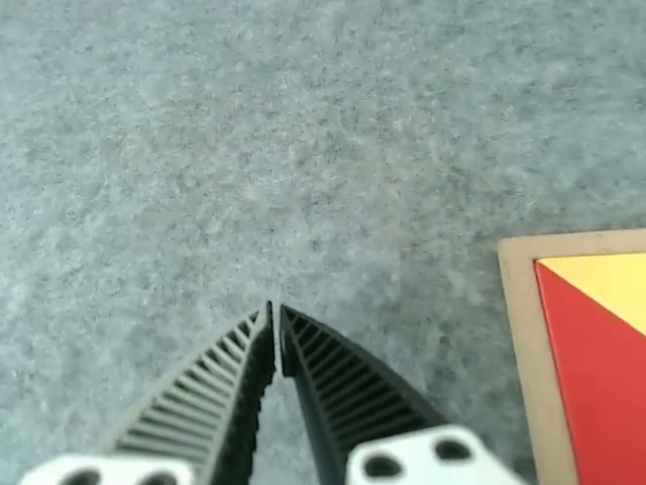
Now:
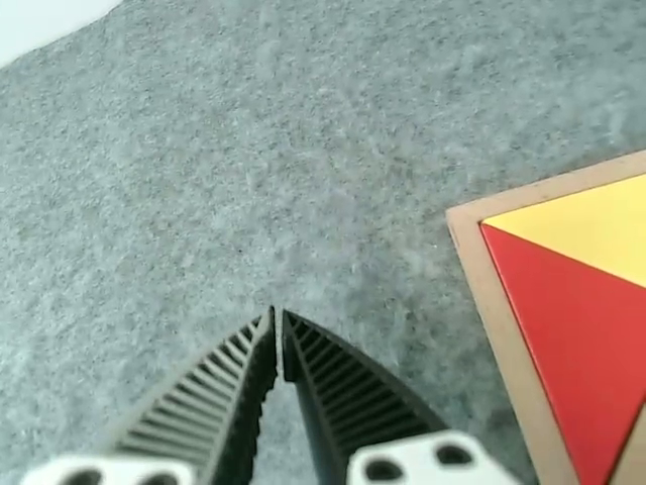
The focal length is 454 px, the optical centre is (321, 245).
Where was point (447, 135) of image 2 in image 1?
[512, 156]
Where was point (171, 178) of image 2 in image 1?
[205, 131]
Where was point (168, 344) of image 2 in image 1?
[182, 313]
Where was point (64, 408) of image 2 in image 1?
[60, 357]
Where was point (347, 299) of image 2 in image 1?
[380, 308]
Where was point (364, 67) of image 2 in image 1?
[434, 57]
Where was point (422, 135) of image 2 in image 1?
[485, 149]
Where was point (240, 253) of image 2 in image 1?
[272, 232]
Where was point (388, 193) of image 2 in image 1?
[439, 204]
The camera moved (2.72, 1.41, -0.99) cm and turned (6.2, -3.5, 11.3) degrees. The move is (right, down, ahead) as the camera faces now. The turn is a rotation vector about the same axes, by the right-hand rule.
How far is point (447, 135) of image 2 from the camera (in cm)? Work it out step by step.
Match in image 1: (512, 156)
Lens distortion: small
Corrected for the turn = (512, 156) rotated by (-6.2, 3.5, -11.3) degrees = (524, 166)
Shift in x = 524 − 447 = 77 px
Pixels from centre = 524 − 321 = 203 px
Depth = (focal length × move right − pixels from centre × move ahead) ÷ shift = (454 × 2.72 − 203 × (-0.99)) ÷ 77 = (1234.88 − (-200.97)) ÷ 77 = 1435.85 ÷ 77 = 18.6 cm
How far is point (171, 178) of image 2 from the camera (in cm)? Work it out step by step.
Match in image 1: (205, 131)
Lens distortion: small
Corrected for the turn = (205, 131) rotated by (-6.2, 3.5, -11.3) degrees = (221, 204)
Shift in x = 221 − 171 = 50 px
Pixels from centre = 221 − 321 = -100 px
Depth = (focal length × move right − pixels from centre × move ahead) ÷ shift = (454 × 2.72 − (-100) × (-0.99)) ÷ 50 = (1234.88 − 99) ÷ 50 = 1135.88 ÷ 50 = 22.7 cm
